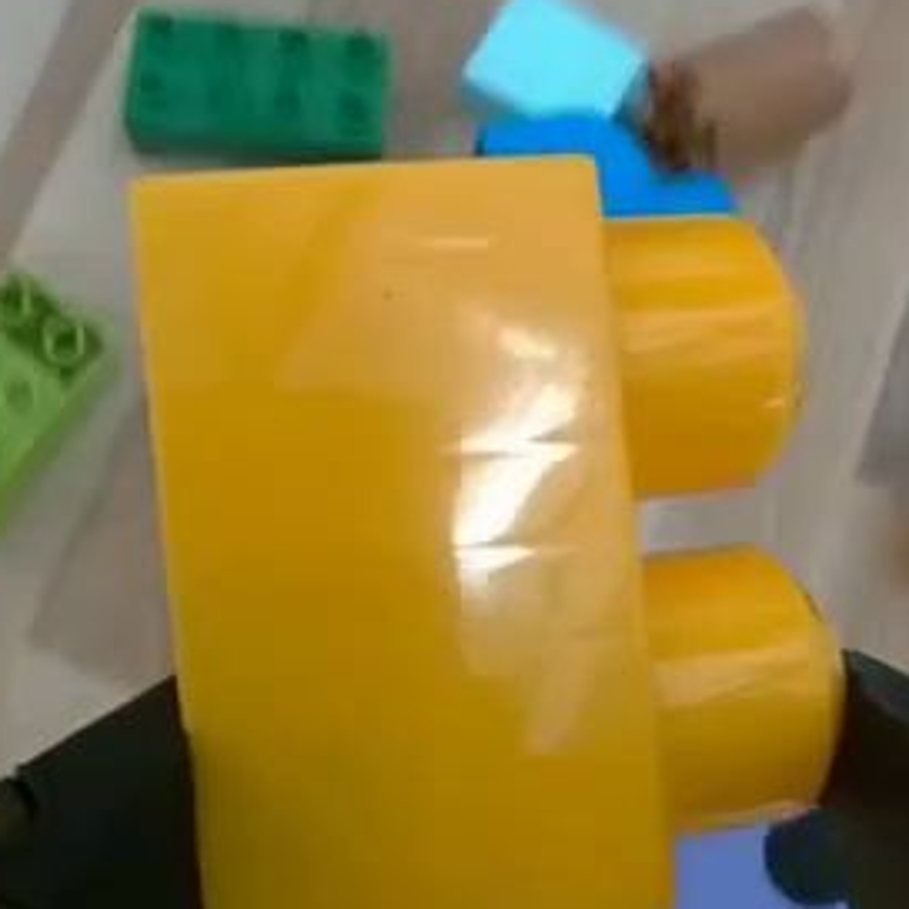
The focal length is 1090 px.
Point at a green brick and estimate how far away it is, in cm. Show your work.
Position in the image: (269, 95)
Edges: (129, 78), (386, 99)
Size in the image = √((386 - 129)² + (99 - 78)²) = 258 px
Actual size ≈ 6.2 cm
Distance = focal length · actual size / size in the image = 1090 · 6.2 / 258 = 26.2 cm
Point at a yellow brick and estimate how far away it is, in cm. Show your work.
Position in the image: (372, 299)
Edges: (172, 585), (634, 534)
Size in the image = √((634 - 172)² + (585 - 534)²) = 465 px
Actual size ≈ 3.7 cm
Distance = focal length · actual size / size in the image = 1090 · 3.7 / 465 = 8.7 cm
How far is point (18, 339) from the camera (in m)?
0.25
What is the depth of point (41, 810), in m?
0.07
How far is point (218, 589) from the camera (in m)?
0.09
